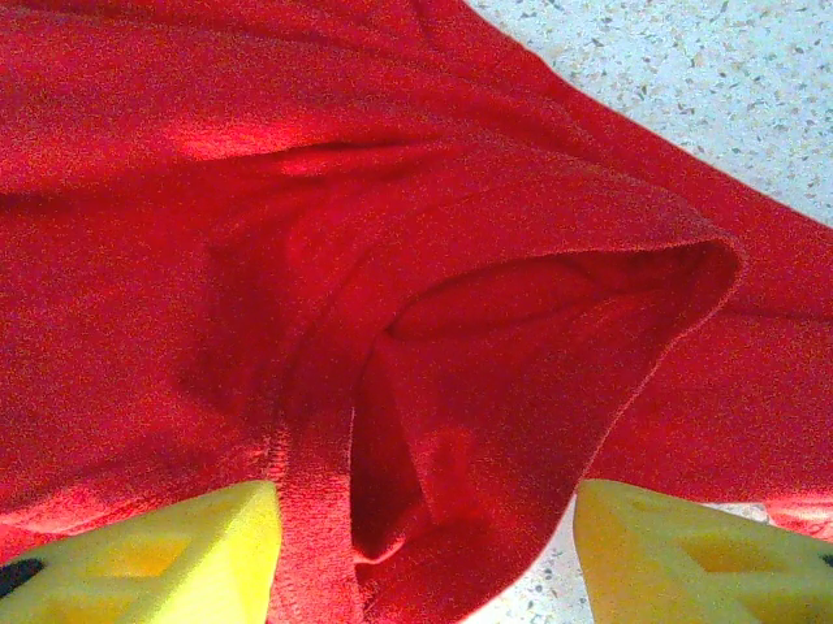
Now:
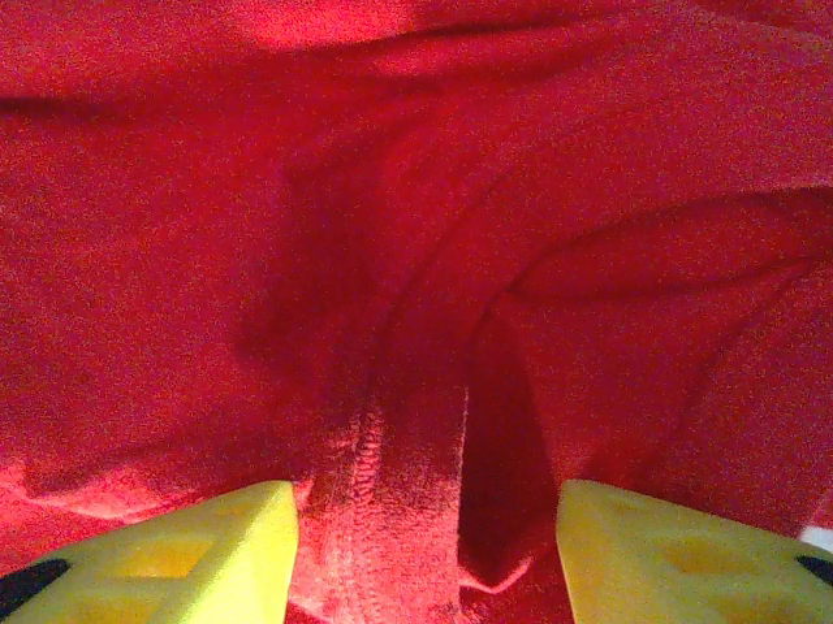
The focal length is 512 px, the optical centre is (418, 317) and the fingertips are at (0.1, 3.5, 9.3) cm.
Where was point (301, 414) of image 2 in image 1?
[225, 432]
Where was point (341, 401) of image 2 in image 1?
[257, 419]
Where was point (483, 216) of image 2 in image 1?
[363, 273]
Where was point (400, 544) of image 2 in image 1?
[306, 530]
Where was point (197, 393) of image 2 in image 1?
[140, 419]
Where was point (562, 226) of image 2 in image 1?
[423, 279]
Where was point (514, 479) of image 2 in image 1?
[383, 473]
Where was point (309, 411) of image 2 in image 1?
[231, 429]
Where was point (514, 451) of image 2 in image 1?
[382, 452]
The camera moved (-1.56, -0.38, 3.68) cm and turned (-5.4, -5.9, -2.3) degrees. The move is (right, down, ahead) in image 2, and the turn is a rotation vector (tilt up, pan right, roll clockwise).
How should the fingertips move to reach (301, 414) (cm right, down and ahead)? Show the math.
Match in image 1: (225, 432)
Lens distortion: small
With the camera's turn undone = (225, 432) rotated by (5.4, 5.9, 2.3) degrees = (282, 373)
Parallax in y = 373 − 414 = -41 px
Pixels from centre = 373 − 317 = 56 px
Depth = (focal length × move down − pixels from centre × move ahead) / parallax = (512 × (-0.38) − 56 × 3.68) / (-41) = (-194.56 − 206.08) / (-41) = -400.64 / (-41) = 9.8 cm
Right of the camera = (x − centre x) × depth / focal length = (301 − 418) × 9.8 / 512 = -2.2 cm
Down from the camera = (y − centre y) × depth / focal length = (414 − 317) × 9.8 / 512 = 1.9 cm
From the fingertips = (right, down, depth) − fingertips = (-2.2, 1.9, 9.8) − (0.1, 3.5, 9.3) = (-2.3, -1.6, 0.5) cm
Is that point where the fingertips would close? maybe
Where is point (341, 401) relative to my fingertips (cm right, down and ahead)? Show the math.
Match in image 1: (257, 419)
Lens distortion: small
With the camera's turn undone = (257, 419) rotated by (5.4, 5.9, 2.3) degrees = (312, 362)
Parallax in y = 362 − 401 = -39 px
Pixels from centre = 362 − 317 = 45 px
Depth = (focal length × move down − pixels from centre × move ahead) / parallax = (512 × (-0.38) − 45 × 3.68) / (-39) = (-194.56 − 165.6) / (-39) = -360.16 / (-39) = 9.2 cm
Right of the camera = (x − centre x) × depth / focal length = (341 − 418) × 9.2 / 512 = -1.4 cm
Down from the camera = (y − centre y) × depth / focal length = (401 − 317) × 9.2 / 512 = 1.5 cm
From the fingertips = (right, down, depth) − fingertips = (-1.4, 1.5, 9.2) − (0.1, 3.5, 9.3) = (-1.5, -2.0, -0.1) cm
Is that point where the fingertips would close? maybe
